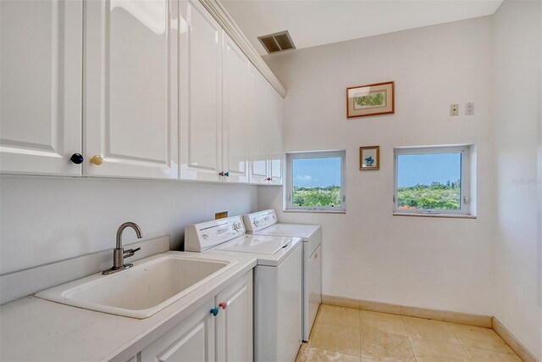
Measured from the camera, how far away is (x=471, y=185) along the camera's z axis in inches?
89.0

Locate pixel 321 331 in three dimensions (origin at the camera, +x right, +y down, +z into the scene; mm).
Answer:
(435, 1293, 2102)

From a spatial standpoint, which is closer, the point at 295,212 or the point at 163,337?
the point at 163,337

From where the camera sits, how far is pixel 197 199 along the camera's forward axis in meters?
1.85

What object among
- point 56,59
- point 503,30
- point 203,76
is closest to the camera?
point 56,59

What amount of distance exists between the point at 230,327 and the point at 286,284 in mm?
491

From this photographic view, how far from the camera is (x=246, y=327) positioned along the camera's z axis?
1267 millimetres

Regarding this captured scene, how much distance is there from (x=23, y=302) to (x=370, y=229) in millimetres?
2435

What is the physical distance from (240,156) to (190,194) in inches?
18.1

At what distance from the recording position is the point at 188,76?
124 centimetres

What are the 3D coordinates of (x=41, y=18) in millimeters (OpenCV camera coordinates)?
(-640, -453, 679)

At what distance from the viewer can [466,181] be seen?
7.54 feet

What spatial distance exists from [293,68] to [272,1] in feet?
2.78

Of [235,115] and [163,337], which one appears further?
[235,115]

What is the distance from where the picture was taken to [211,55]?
4.67 ft

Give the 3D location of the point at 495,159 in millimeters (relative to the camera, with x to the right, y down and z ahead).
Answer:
(1928, -182, 2090)

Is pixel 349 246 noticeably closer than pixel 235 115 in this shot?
No

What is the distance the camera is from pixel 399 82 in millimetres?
2365

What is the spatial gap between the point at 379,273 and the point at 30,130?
266 centimetres

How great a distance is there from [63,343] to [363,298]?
2447 mm

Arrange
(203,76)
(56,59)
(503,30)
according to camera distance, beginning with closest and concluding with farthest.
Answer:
(56,59) → (203,76) → (503,30)

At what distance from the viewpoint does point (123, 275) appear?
1138 mm

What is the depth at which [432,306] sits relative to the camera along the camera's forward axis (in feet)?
7.45
